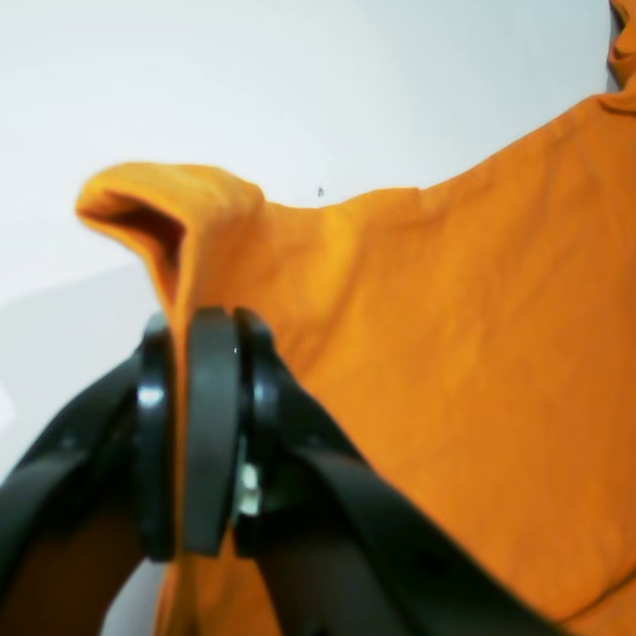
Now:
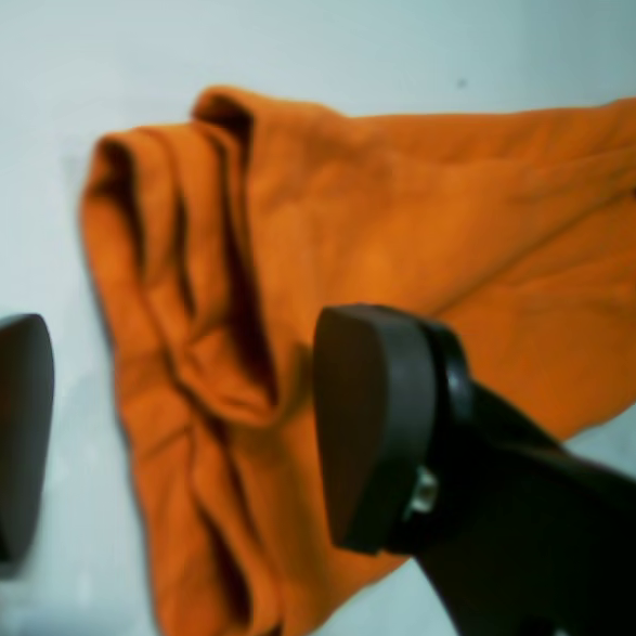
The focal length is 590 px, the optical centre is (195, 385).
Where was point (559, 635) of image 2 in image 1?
on the gripper
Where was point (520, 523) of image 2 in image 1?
on the gripper
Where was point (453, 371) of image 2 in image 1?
on the gripper
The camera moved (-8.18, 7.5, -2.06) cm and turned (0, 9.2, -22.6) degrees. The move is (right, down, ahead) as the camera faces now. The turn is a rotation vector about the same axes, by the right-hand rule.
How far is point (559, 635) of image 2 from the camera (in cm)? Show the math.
Same point in image 1: it moves with the camera, so can't triangulate
Depth by eye ~ 6.6 cm
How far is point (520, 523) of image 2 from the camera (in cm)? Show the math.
Same point in image 1: it moves with the camera, so can't triangulate
Depth by eye ~ 7.1 cm
